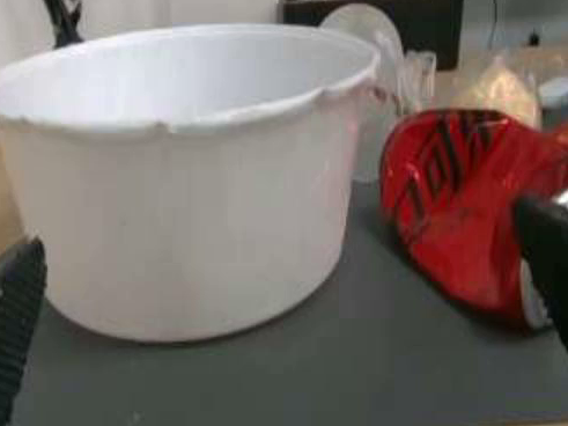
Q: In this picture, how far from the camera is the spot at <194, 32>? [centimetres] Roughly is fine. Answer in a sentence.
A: From where the picture was taken, the spot at <194, 32> is about 44 centimetres away.
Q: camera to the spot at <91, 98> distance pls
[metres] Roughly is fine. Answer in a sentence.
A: In camera coordinates, the spot at <91, 98> has a depth of 0.40 metres.
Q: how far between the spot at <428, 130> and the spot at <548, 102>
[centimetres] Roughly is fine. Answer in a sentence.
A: Measured in 3D, the distance from the spot at <428, 130> to the spot at <548, 102> is 28 centimetres.
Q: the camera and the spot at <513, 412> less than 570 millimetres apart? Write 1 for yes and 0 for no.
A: 1
